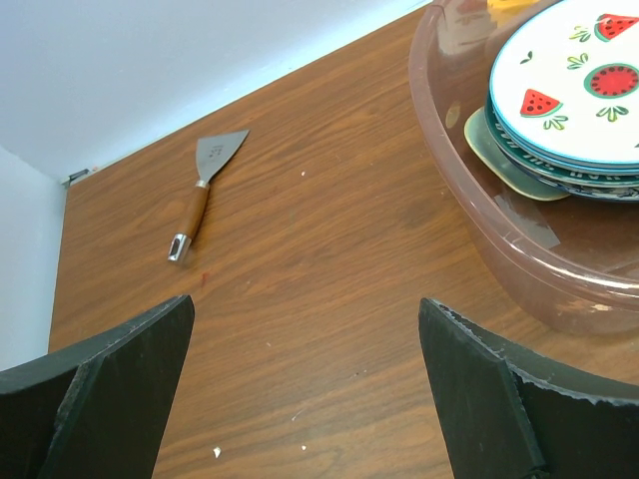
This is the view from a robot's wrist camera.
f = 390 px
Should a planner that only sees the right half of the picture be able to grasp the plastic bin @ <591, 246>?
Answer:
Yes
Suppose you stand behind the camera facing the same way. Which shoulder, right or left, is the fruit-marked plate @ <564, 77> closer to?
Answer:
Right
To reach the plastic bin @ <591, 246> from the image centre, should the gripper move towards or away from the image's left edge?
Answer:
Away from
